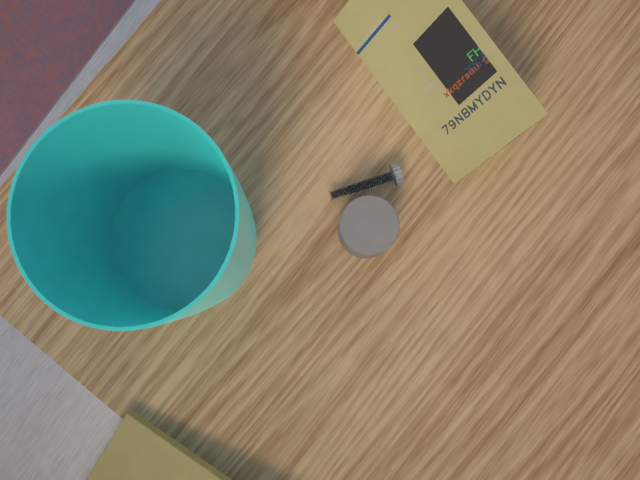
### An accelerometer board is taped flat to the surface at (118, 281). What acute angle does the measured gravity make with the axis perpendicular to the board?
86°

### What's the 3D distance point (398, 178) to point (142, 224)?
0.150 meters

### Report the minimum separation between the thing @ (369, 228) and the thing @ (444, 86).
0.043 meters

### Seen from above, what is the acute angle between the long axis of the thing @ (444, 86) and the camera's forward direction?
36°

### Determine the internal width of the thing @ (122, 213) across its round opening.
0.091 meters

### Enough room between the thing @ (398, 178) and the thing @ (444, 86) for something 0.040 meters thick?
no

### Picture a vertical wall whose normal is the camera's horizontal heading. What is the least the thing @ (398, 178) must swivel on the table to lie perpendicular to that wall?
71°

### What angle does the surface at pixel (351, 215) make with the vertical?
90°

